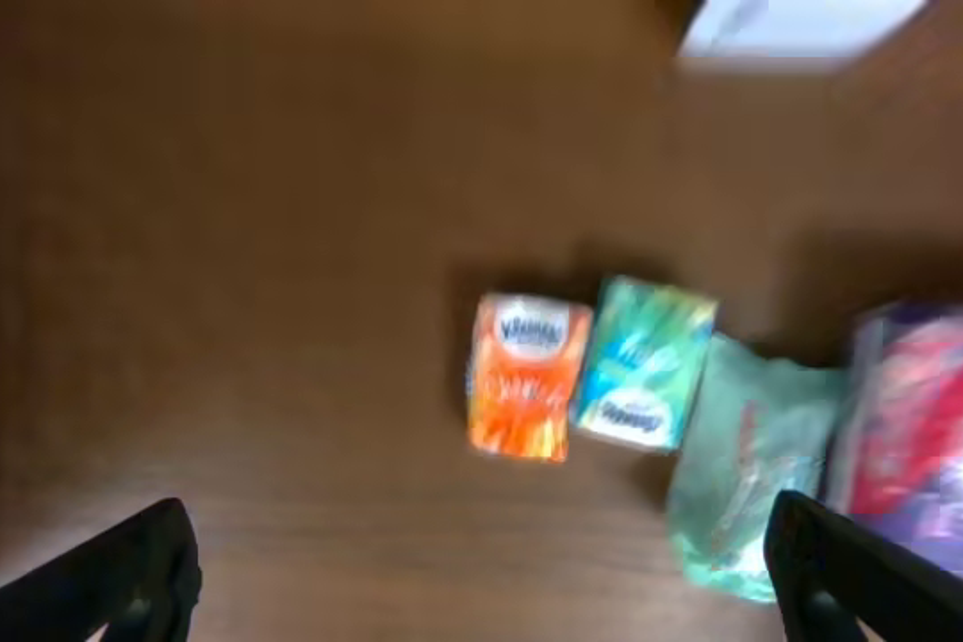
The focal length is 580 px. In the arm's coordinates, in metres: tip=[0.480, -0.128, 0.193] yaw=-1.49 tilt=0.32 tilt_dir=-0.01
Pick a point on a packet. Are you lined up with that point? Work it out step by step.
Packet: at (532, 329)
Where the gripper would land: (471, 340)
Error right in the picture ≈ 0.028 m
Error up in the picture ≈ 0.007 m
Picture right, in the arm's axes = (cos(yaw), sin(yaw)) = (cos(-1.49), sin(-1.49)) = (0.081, -0.997)
Picture up, in the arm's axes = (-sin(yaw), cos(yaw)) = (0.997, 0.081)
Move = error right × picture right + error up × picture up = 0.028 × (0.081, -0.997) + 0.007 × (0.997, 0.081) = (0.009, -0.027) m
Target = tip + move = (0.480, -0.128) + (0.009, -0.027) = (0.489, -0.155) m
Length of the move = √(0.009² + (-0.027)²) = 0.028 m
Lined up (within 0.02 m)? 0.028 ≥ 0.02, so no
